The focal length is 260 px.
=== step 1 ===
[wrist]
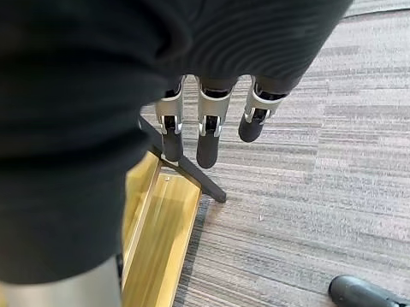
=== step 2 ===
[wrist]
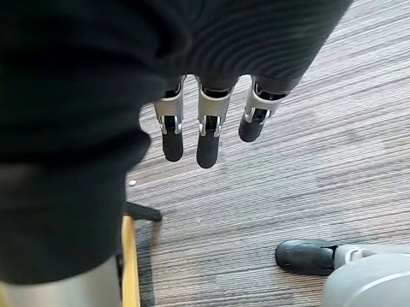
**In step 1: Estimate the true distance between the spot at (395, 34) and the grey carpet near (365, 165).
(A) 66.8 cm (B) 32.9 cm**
B

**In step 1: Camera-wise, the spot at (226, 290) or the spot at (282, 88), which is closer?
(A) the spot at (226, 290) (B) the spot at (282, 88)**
B

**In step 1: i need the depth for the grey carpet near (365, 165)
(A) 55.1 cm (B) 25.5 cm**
A

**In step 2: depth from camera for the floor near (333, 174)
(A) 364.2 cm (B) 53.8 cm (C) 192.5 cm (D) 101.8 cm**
B

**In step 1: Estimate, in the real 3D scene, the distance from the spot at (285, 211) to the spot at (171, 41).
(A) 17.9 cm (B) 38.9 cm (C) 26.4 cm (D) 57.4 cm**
D

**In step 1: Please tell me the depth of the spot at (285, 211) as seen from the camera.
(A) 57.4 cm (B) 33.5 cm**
A

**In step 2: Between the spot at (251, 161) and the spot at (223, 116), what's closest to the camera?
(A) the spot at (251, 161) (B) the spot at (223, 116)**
B

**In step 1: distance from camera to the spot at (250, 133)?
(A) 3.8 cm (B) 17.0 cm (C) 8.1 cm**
B

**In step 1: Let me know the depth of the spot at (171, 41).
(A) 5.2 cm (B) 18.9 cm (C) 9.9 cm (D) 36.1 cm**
A

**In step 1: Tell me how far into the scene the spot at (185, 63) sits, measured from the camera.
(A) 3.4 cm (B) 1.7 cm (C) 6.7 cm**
C

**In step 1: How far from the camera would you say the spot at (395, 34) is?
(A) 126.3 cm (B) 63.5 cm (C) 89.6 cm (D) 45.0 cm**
B

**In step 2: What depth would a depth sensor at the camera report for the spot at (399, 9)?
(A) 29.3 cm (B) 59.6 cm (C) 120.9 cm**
B

